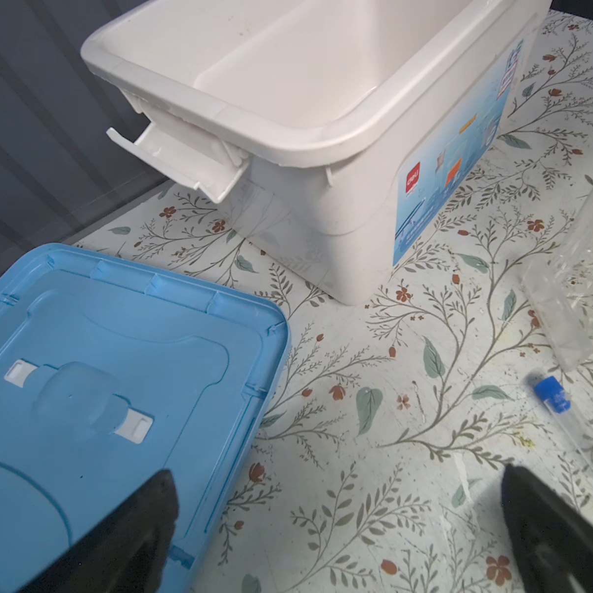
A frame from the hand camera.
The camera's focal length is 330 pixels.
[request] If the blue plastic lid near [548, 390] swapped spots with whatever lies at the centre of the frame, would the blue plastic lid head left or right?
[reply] Left
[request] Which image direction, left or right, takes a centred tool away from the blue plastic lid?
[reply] Left
